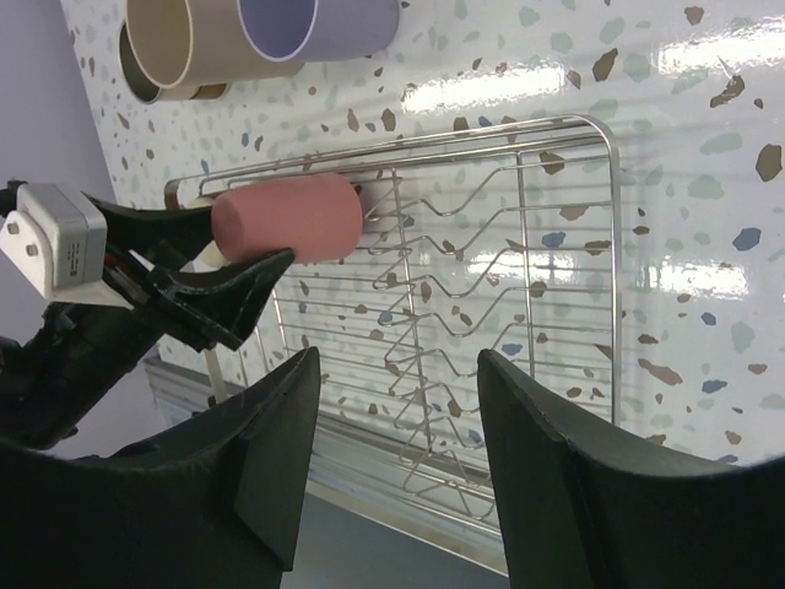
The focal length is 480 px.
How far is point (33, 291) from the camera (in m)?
0.699
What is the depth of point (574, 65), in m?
0.319
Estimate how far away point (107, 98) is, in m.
0.665
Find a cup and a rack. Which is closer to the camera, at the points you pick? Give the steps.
Cup: pixel (285, 30), depth ≈ 35.3 cm
Rack: pixel (488, 248), depth ≈ 39.8 cm
Comparison: 35.3 < 39.8
Answer: cup
